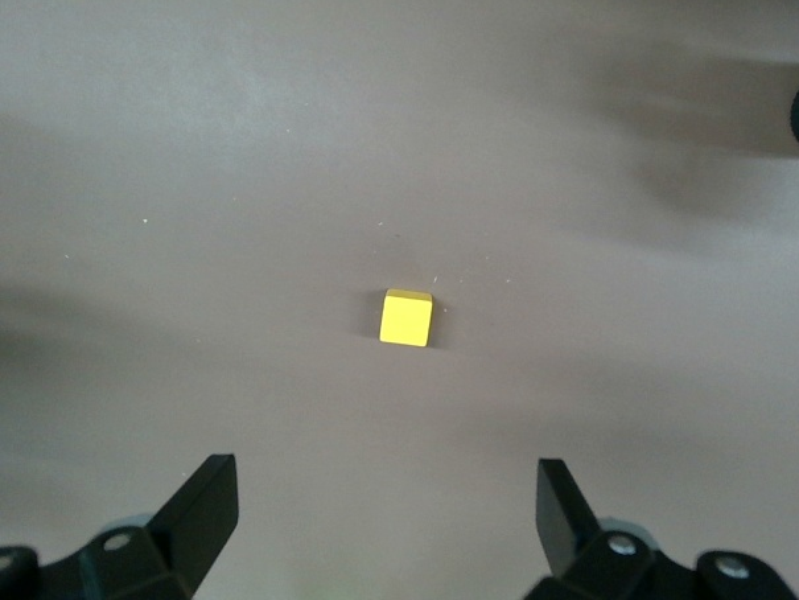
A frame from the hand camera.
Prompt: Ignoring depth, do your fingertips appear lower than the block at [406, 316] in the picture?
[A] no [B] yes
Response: [B]

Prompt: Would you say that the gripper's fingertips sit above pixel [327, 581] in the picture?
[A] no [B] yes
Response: [B]

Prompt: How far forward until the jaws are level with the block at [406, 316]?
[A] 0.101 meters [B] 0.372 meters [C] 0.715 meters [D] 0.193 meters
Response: [B]

